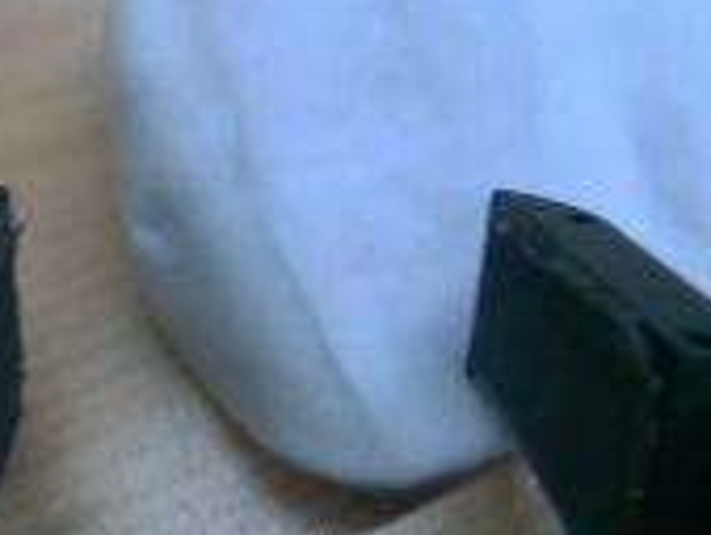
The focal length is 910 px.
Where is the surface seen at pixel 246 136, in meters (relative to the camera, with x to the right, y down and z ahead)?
(-0.013, -0.015, 0.106)

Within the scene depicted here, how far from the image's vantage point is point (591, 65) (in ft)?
0.457

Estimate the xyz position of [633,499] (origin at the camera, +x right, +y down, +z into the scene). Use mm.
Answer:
(21, 18, 76)

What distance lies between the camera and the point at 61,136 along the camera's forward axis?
12.3 centimetres

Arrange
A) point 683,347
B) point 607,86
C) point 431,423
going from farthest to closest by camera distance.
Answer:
point 607,86 → point 431,423 → point 683,347

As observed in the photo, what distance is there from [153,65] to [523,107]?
0.051m

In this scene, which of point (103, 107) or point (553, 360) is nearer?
point (553, 360)

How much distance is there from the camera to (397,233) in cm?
10.6

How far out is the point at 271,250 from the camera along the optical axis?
9.8cm

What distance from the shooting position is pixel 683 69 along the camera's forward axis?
0.141 m

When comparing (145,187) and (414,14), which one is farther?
(414,14)

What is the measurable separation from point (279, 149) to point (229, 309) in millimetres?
23

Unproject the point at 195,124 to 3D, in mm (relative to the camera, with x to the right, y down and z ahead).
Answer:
(-18, -16, 103)

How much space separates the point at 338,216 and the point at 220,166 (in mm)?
15

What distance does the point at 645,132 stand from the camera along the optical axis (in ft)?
0.443

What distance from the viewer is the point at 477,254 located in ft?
0.350

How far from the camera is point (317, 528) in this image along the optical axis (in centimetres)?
10.2

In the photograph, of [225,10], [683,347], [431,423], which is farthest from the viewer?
[225,10]

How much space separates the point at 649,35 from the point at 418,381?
0.246 ft

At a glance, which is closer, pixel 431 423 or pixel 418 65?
pixel 431 423

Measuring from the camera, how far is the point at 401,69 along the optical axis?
4.73 inches

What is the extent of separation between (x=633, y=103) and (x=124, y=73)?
72 mm

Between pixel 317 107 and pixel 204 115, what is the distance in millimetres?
16
